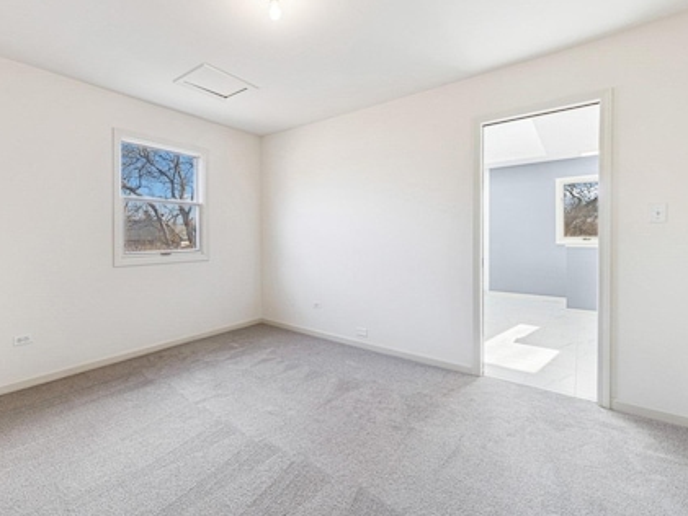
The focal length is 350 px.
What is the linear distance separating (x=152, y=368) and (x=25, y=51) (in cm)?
273

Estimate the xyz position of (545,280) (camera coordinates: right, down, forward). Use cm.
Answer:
(343, 35, 709)

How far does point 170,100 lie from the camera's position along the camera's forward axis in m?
3.17

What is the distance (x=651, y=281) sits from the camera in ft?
8.75

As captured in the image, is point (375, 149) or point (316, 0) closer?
point (316, 0)

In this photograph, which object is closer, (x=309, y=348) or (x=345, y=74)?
(x=345, y=74)

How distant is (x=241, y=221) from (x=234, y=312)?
117 cm

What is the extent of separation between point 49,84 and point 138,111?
76 centimetres

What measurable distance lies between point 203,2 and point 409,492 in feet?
9.15

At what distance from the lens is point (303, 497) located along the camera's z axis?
1.68 m

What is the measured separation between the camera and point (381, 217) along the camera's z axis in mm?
3703

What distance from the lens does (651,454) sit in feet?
7.57

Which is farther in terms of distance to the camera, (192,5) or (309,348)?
(309,348)

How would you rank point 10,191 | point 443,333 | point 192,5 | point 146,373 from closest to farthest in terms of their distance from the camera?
point 192,5 < point 10,191 < point 146,373 < point 443,333

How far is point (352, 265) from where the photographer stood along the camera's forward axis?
395cm

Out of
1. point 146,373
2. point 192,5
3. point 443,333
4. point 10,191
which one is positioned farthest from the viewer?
point 443,333

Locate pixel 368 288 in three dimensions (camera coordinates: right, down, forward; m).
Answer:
(0.19, 0.30, 3.86)

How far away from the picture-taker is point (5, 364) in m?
2.35

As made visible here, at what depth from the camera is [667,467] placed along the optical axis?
2194mm

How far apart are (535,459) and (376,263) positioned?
204cm

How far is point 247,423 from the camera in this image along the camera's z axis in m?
2.26

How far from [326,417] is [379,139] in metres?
2.62

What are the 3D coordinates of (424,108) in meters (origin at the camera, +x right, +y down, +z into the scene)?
(0.69, -1.41, 3.39)
